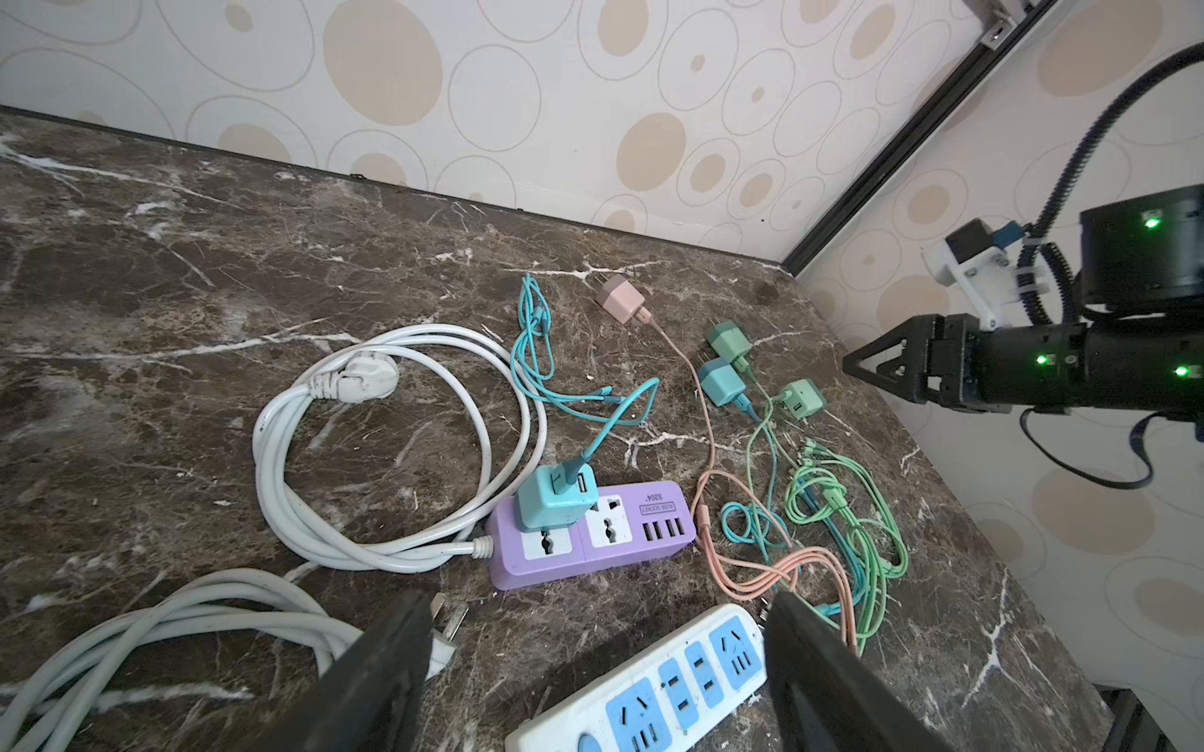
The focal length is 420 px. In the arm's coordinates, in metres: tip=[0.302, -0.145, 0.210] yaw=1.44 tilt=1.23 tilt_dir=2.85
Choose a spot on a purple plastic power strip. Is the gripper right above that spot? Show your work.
Purple plastic power strip: pixel (637, 526)
Where the gripper would land: (439, 716)
Offset right in the picture ≈ 0.115 m
Offset up in the picture ≈ 0.108 m
Picture right, in the arm's axes = (cos(yaw), sin(yaw)) = (cos(1.44), sin(1.44)) = (0.130, 0.991)
Picture up, in the arm's axes = (-sin(yaw), cos(yaw)) = (-0.991, 0.130)
Move = offset right × picture right + offset up × picture up = 0.115 × (0.130, 0.991) + 0.108 × (-0.991, 0.130) = (-0.092, 0.128) m
New position = tip + move = (0.302, -0.145) + (-0.092, 0.128) = (0.210, -0.017) m
Length of the move = √((-0.092)² + 0.128²) = 0.158 m
Lined up (within 0.02 m)? 0.158 ≥ 0.02, so no
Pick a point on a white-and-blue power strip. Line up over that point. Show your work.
White-and-blue power strip: pixel (654, 706)
Where the gripper would land: (439, 716)
Offset right in the picture ≈ 0.120 m
Offset up in the picture ≈ 0.005 m
Picture right, in the arm's axes = (cos(yaw), sin(yaw)) = (cos(1.44), sin(1.44)) = (0.130, 0.991)
Picture up, in the arm's axes = (-sin(yaw), cos(yaw)) = (-0.991, 0.130)
Move = offset right × picture right + offset up × picture up = 0.120 × (0.130, 0.991) + 0.005 × (-0.991, 0.130) = (0.011, 0.120) m
New position = tip + move = (0.302, -0.145) + (0.011, 0.120) = (0.313, -0.025) m
Length of the move = √(0.011² + 0.120²) = 0.121 m
Lined up to begin with (within 0.02 m)? 0.121 ≥ 0.02, so no
